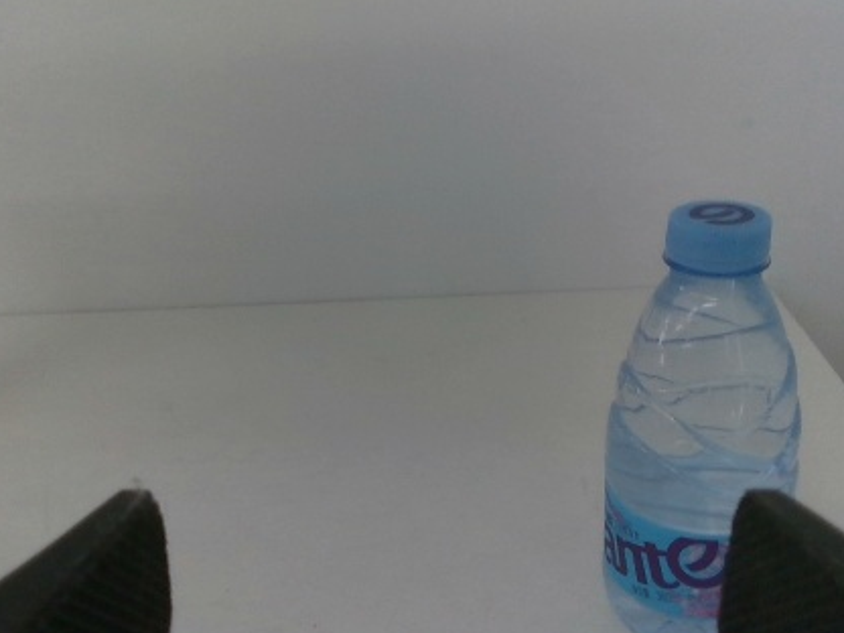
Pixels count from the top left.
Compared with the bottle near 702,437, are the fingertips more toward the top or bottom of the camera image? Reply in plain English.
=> The fingertips are closer to the bottom edge than the bottle near 702,437.
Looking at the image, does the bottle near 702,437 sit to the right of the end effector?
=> yes
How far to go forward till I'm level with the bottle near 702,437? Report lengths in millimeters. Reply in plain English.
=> Roughly 160 millimetres.
